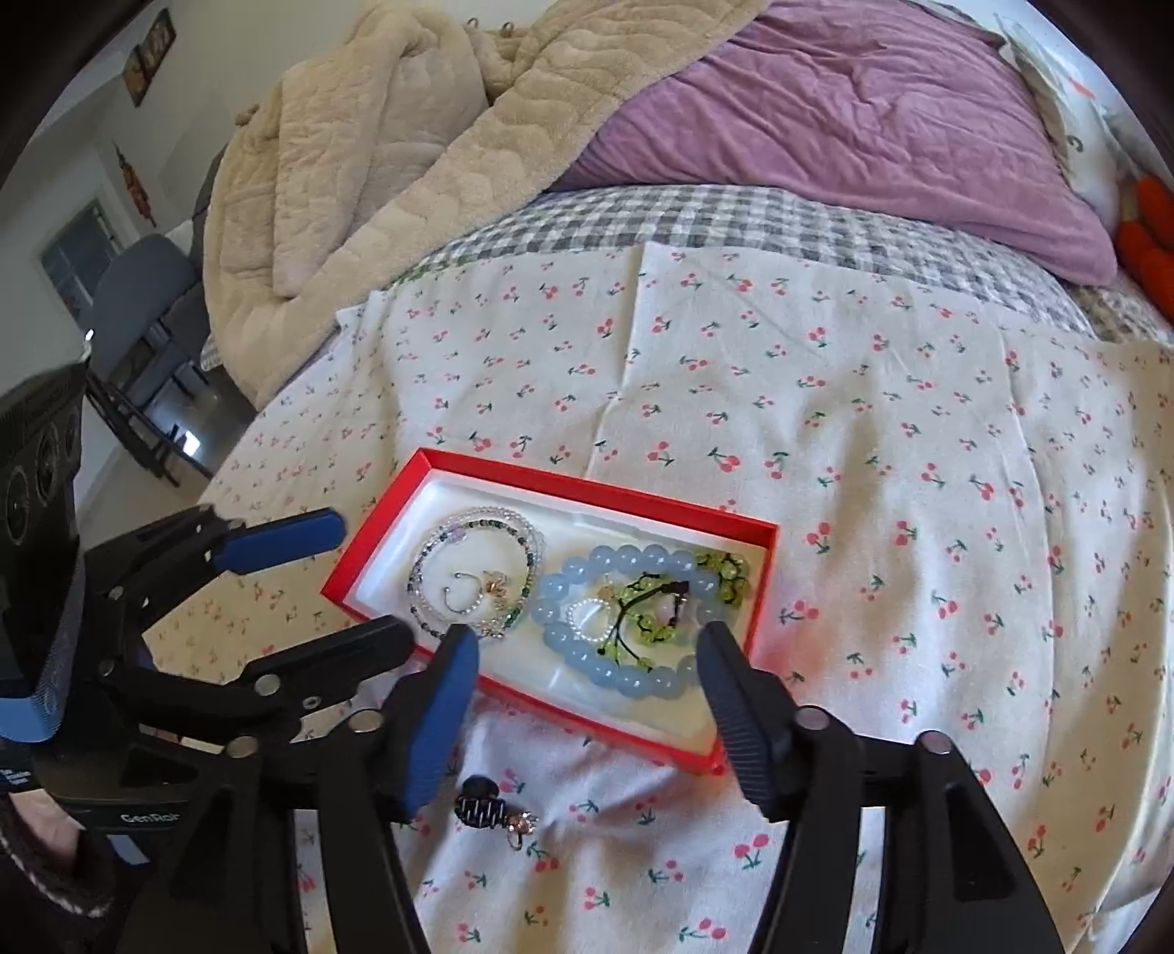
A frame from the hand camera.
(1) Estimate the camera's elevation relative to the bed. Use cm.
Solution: It's 19.5 cm up.
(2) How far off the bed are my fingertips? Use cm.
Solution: I'd estimate 7.0 cm.
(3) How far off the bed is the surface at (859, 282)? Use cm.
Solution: It's 2.3 cm up.
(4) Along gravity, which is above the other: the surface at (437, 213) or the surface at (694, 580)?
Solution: The surface at (437, 213) is higher.
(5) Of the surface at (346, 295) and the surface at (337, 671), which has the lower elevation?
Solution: It's the surface at (346, 295).
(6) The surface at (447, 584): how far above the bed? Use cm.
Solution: It's 3.3 cm up.
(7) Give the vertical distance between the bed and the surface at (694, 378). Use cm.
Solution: It's 0.0 cm up.
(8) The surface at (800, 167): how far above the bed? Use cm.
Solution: It's 4.3 cm up.
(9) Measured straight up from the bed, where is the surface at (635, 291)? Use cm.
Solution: It's 1.9 cm up.
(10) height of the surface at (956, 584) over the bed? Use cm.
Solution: It's 0.0 cm up.
